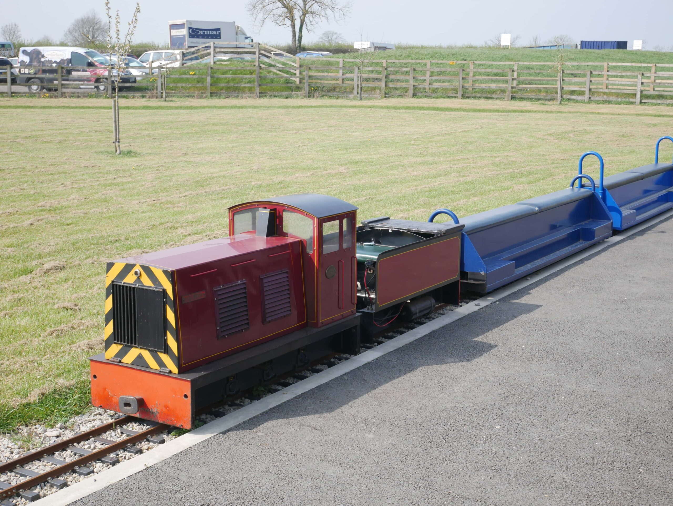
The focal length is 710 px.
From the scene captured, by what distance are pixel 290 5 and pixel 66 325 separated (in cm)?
6341

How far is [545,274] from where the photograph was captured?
11.1 m

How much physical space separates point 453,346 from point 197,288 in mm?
3231

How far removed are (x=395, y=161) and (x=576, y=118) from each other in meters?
14.2

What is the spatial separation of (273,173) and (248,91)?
2327cm

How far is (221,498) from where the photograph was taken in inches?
193

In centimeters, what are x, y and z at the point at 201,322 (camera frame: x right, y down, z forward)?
(-115, 59, 605)

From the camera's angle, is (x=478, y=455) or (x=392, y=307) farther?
(x=392, y=307)

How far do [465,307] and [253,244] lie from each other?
378cm

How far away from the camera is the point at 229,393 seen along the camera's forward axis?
6.37 metres

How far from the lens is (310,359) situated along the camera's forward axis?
732 cm

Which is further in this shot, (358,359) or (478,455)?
(358,359)

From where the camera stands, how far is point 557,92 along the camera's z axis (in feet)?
132

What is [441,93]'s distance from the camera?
138ft

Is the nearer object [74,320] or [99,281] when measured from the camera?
[74,320]

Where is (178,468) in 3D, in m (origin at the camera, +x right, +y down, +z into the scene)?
(-1.17, 1.60, 5.29)

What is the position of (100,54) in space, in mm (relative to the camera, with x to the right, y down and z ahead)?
(-14245, -11962, 42875)

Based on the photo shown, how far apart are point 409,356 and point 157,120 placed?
23.6 meters

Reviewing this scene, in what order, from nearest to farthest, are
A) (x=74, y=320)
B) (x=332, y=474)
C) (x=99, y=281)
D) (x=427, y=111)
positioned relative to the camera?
1. (x=332, y=474)
2. (x=74, y=320)
3. (x=99, y=281)
4. (x=427, y=111)

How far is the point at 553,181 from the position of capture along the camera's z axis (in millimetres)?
18578

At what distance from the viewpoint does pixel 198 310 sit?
6023mm

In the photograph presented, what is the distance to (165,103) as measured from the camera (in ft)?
116

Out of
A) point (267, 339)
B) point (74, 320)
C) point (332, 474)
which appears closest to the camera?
point (332, 474)
